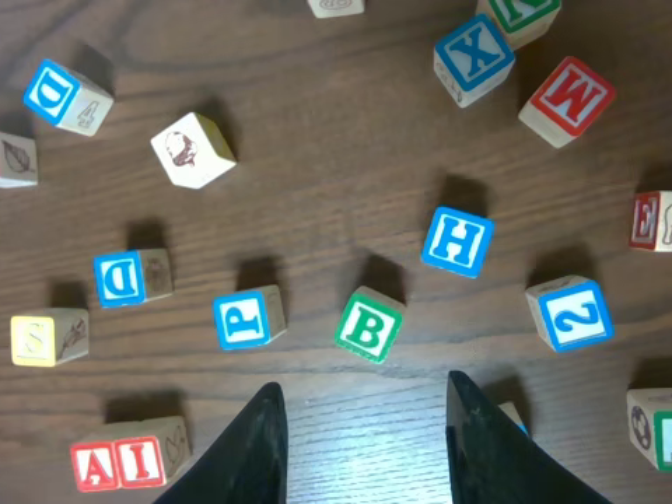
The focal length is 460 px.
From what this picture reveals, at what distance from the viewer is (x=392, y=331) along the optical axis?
0.237 metres

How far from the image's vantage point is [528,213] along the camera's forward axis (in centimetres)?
25.1

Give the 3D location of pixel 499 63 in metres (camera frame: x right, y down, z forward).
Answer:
(0.081, -0.094, 0.222)

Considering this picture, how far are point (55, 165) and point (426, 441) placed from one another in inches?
11.71

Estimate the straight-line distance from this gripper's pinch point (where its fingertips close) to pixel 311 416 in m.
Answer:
0.197

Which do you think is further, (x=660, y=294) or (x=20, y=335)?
(x=20, y=335)

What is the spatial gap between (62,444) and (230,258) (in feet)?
0.587

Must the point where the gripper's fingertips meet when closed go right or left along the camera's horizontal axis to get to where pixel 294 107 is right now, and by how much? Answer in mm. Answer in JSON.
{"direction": "left", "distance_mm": 28}

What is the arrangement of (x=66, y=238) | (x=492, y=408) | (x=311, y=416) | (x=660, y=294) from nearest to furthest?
1. (x=492, y=408)
2. (x=660, y=294)
3. (x=311, y=416)
4. (x=66, y=238)

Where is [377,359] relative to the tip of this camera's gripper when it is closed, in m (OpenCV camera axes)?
(0.019, 0.022, 0.145)

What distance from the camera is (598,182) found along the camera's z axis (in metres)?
0.243

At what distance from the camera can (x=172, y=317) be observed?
295 millimetres

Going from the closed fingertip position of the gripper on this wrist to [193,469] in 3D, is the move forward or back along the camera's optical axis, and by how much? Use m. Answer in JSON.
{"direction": "back", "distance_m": 0.031}

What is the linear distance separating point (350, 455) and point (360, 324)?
9.3 cm

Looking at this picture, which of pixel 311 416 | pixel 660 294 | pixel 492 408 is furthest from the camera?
pixel 311 416

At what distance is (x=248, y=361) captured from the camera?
11.28 inches

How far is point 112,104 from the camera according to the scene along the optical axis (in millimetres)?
298

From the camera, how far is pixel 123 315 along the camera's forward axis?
0.992ft

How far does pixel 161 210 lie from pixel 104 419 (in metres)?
0.146

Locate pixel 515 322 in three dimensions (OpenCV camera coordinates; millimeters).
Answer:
(102, 40, 254)

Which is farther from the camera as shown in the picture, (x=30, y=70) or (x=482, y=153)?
(x=30, y=70)

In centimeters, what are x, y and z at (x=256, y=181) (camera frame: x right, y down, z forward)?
(-4.8, -4.3, 28.1)

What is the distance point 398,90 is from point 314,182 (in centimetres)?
7.3

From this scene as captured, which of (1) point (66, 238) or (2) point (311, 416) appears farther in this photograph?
(1) point (66, 238)

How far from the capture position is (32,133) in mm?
310

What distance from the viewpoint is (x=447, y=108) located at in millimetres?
257

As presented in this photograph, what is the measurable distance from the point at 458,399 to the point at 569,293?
16.7 cm
